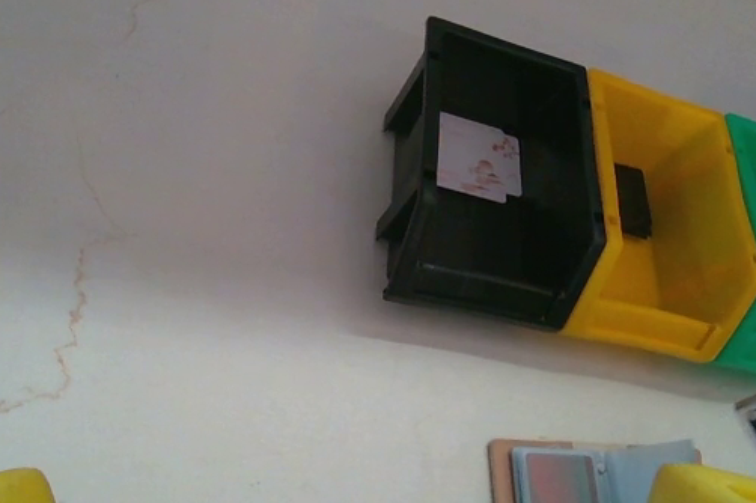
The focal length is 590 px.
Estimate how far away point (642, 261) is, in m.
0.45
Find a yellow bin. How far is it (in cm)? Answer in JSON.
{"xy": [672, 291], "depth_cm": 43.7}
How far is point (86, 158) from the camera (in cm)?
35.6
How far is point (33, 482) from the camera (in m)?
0.09
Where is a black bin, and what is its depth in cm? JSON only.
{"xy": [517, 258], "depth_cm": 41.7}
